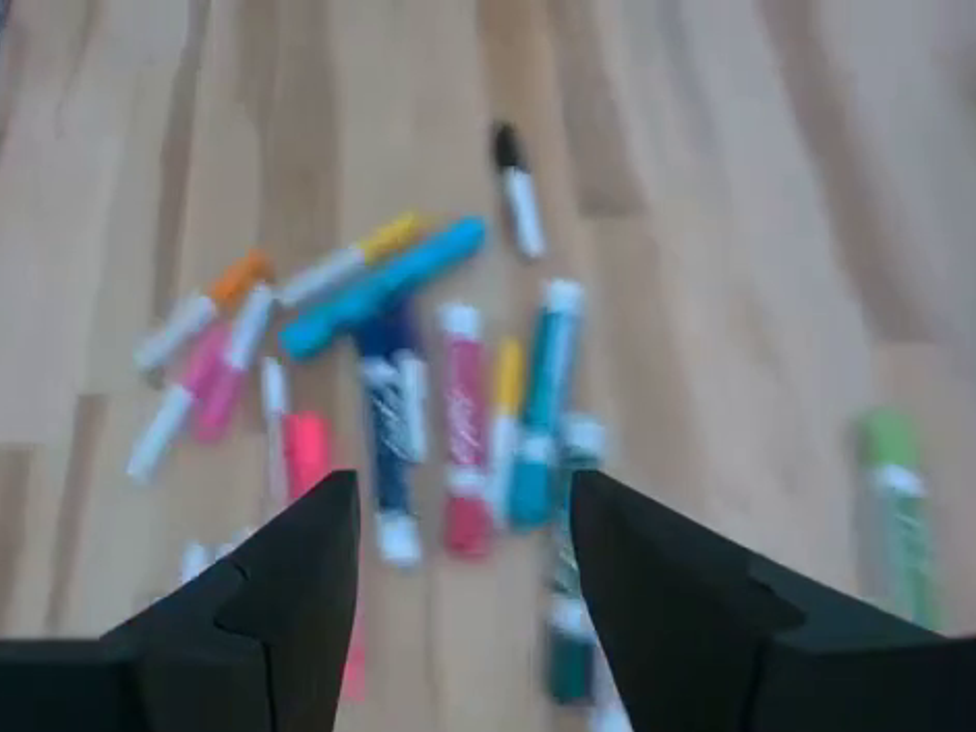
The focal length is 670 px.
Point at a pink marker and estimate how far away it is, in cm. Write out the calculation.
Location: (469, 517)
Edge pixels: (465, 305), (469, 556)
Size in the image = sqrt((469 - 465)**2 + (556 - 305)**2) = 251 px
Real size ~ 11.8 cm
Distance from the camera = focal length * real size / size in the image = 670 * 11.8 / 251 = 31.5 cm
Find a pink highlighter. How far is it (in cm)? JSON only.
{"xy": [303, 426], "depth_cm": 31.5}
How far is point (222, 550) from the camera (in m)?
0.307
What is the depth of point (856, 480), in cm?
30.3
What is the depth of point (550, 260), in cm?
35.6
